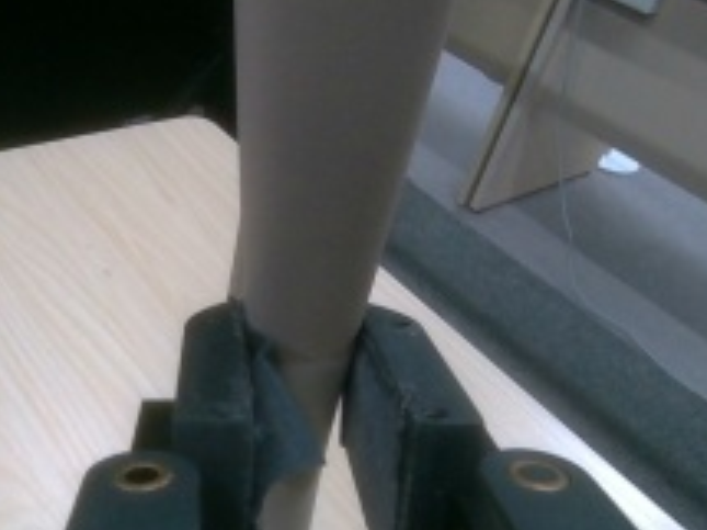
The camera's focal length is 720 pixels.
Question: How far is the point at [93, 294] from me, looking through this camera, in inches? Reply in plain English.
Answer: Along the camera's viewing axis, the point at [93, 294] is 19.7in out.

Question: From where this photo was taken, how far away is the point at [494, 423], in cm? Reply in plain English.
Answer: The depth of the point at [494, 423] is 50.0cm.

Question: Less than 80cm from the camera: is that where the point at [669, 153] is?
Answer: no

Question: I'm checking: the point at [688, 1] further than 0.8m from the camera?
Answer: yes

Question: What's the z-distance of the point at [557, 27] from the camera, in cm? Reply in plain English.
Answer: From the lens, the point at [557, 27] is about 172.2cm away.

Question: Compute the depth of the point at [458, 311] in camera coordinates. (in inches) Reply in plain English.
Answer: The depth of the point at [458, 311] is 66.7in.

